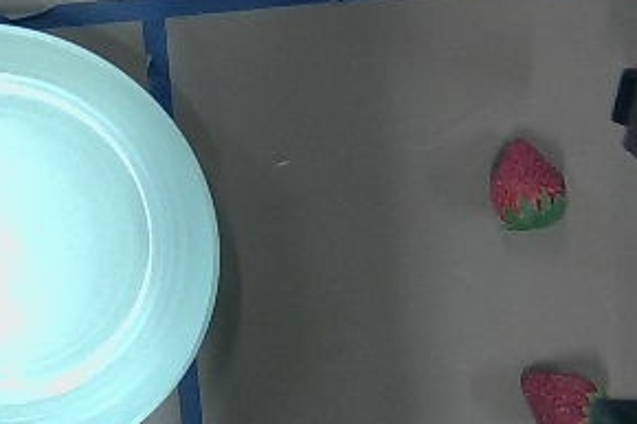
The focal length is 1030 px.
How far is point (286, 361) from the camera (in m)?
0.477
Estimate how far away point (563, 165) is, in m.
0.459
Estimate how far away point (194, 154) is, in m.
0.429
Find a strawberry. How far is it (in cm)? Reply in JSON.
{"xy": [528, 185], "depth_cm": 43.8}
